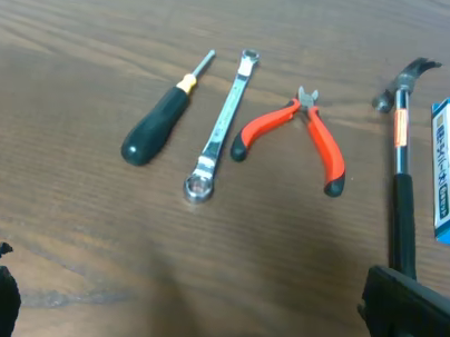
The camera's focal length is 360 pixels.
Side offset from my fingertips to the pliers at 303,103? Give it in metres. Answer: 0.095 metres right
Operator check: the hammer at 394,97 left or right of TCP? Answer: Right
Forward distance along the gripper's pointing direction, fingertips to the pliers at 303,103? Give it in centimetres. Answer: 22.3 centimetres
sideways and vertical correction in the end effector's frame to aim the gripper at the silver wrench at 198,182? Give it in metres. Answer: 0.007 metres right, then 0.042 metres down
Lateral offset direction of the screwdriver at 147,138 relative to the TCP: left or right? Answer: Left
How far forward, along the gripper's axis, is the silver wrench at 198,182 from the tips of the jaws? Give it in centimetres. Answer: 14.6 centimetres
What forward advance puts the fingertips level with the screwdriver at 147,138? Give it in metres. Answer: 0.163 metres
